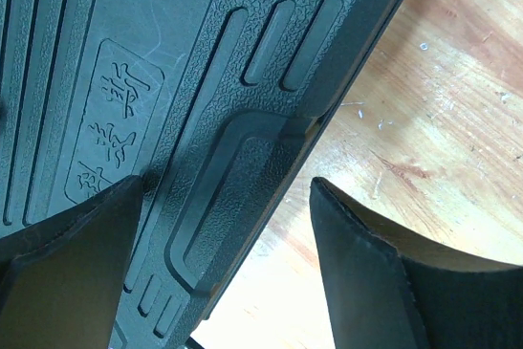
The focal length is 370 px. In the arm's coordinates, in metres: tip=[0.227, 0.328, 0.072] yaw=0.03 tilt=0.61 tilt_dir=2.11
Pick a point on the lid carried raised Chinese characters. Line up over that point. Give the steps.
Lid carried raised Chinese characters: at (119, 126)
Spot straight below the gripper: (224, 186)
Offset right in the picture ≈ -0.040 m
Offset up in the picture ≈ 0.023 m
Picture right, in the arm's axes = (cos(yaw), sin(yaw)) = (cos(0.03), sin(0.03)) = (1.000, 0.030)
Picture up, in the arm's axes = (-sin(yaw), cos(yaw)) = (-0.030, 1.000)
Move = offset right × picture right + offset up × picture up = -0.040 × (1.000, 0.030) + 0.023 × (-0.030, 1.000) = (-0.041, 0.022) m
New position = tip + move = (0.227, 0.328) + (-0.041, 0.022) = (0.186, 0.350) m
Length of the move = √((-0.041)² + 0.022²) = 0.047 m
Lined up before the move (within 0.02 m)? 0.047 ≥ 0.02, so no
